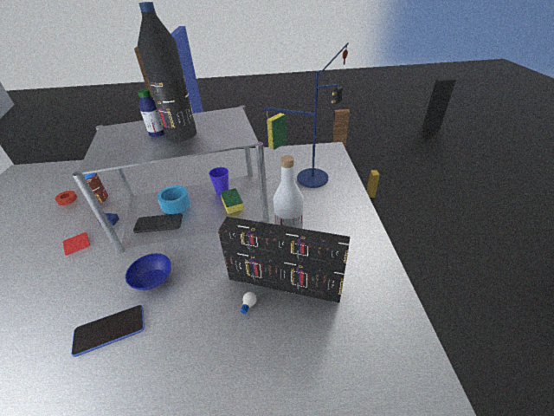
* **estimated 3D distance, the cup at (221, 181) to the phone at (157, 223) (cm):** 25
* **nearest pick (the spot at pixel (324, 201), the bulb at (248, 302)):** bulb at (248, 302)
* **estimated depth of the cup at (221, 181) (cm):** 102
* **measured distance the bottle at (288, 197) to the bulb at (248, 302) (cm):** 27
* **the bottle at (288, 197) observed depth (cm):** 71
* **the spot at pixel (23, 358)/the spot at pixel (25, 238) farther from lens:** spot at pixel (25, 238)
